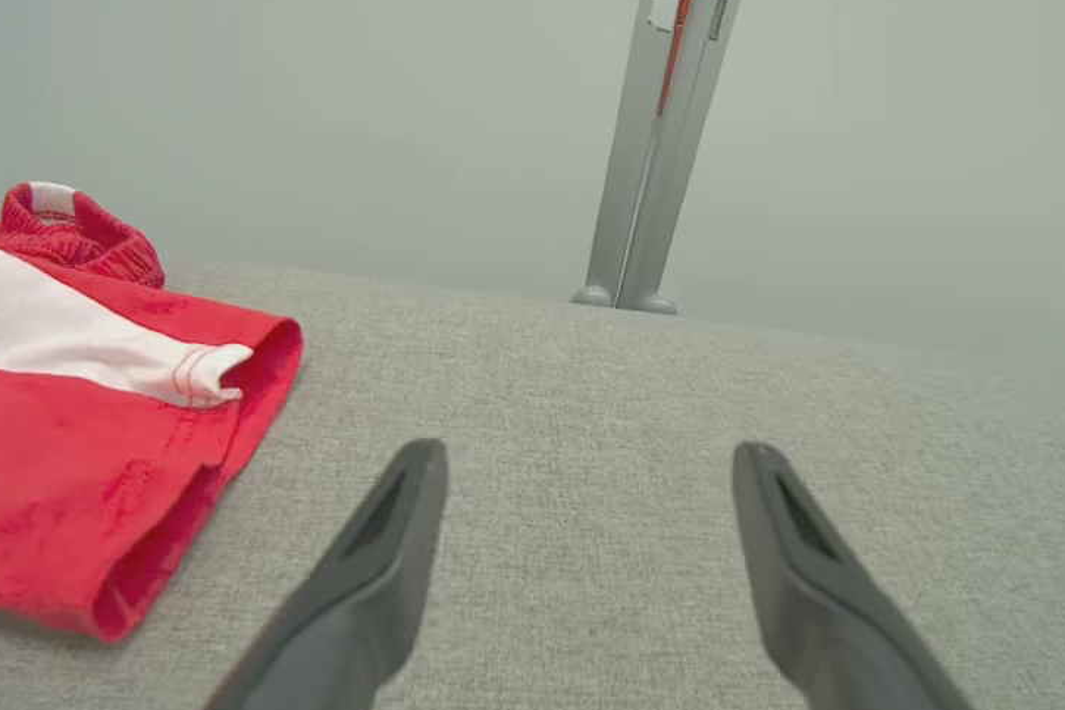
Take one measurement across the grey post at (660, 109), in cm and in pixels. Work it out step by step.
Actual size ~ 7.5 cm
Edges: (620, 101), (706, 120)
Size in pixels = sqrt((706 - 620)**2 + (120 - 101)**2) = 88 px
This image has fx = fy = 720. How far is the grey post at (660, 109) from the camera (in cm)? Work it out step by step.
Depth = focal length * actual size / size in pixels = 720 * 7.5 / 88 = 61.4 cm
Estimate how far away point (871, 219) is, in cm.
66.4
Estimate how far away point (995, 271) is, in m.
0.702
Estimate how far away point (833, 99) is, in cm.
59.7
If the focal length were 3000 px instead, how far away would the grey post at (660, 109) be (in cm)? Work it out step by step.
Depth = focal length * actual size / size in pixels = 3000 * 7.5 / 88 = 255.7 cm
